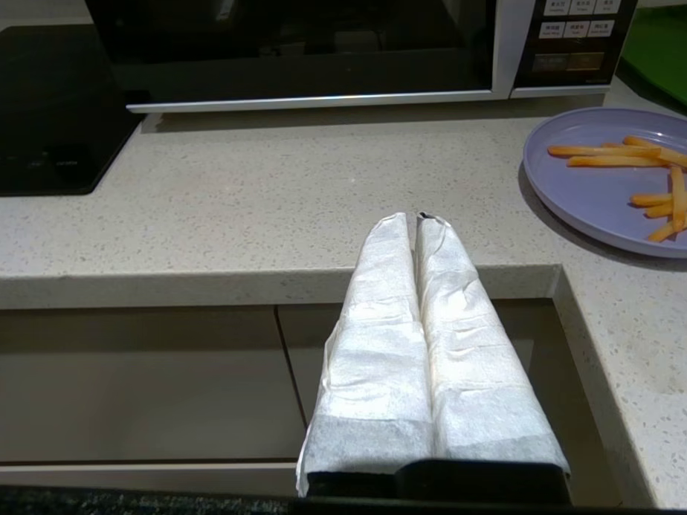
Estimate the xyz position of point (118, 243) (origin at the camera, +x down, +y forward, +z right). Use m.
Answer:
(-0.011, 0.393, -0.182)

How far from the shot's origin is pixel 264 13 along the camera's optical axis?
43.0cm

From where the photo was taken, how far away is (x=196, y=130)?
504 millimetres

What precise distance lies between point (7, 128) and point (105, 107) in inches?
4.29

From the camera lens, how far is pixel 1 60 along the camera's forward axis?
0.686 metres

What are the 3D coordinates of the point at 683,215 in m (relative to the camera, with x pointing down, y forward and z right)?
(-0.032, 0.351, 0.258)

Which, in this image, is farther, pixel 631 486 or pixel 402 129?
pixel 402 129

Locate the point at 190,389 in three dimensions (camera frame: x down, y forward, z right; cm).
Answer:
(14.3, 52.7, -16.7)

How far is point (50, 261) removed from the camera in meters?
0.385

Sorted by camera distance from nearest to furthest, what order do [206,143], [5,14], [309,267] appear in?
[309,267] < [206,143] < [5,14]

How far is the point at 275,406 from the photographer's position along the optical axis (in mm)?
550

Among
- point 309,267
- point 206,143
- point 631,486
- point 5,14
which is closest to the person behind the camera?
point 631,486

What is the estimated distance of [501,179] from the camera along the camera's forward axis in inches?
16.22

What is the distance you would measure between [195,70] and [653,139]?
441 millimetres

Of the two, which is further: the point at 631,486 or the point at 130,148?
the point at 130,148

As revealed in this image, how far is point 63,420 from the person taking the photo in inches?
23.01

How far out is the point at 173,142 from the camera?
491 millimetres

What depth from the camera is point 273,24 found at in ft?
1.434

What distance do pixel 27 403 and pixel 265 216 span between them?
1.279 feet

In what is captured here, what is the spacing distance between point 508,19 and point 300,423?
0.482 m

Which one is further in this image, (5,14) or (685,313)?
(5,14)

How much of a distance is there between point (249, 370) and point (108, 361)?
0.141 meters

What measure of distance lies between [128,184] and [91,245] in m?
0.080
